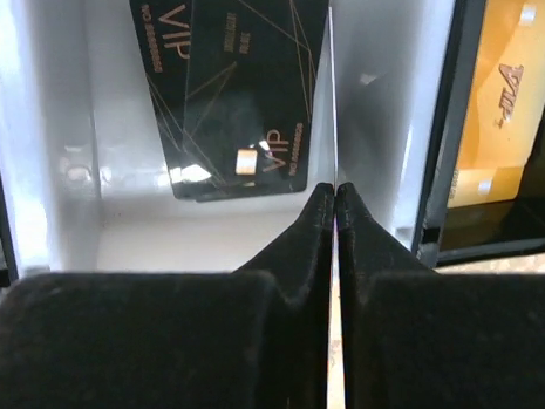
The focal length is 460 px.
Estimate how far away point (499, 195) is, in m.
0.264
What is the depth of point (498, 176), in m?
0.258
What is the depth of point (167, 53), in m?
0.174
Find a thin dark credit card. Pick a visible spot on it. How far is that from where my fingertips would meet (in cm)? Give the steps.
Where the fingertips would meet: pixel (335, 193), depth ≈ 15.0 cm
Thin dark credit card: pixel (257, 33), depth ≈ 18.4 cm
Forward = object depth − fingertip depth = 18.4 − 15.0 = 3.4 cm
Right of the fingertips ≈ -3.2 cm
Down from the fingertips ≈ -6.0 cm
Straight-line distance = √(forward² + right² + down²) = √(3.4² + (-3.2)² + (-6.0)²) = 7.6 cm
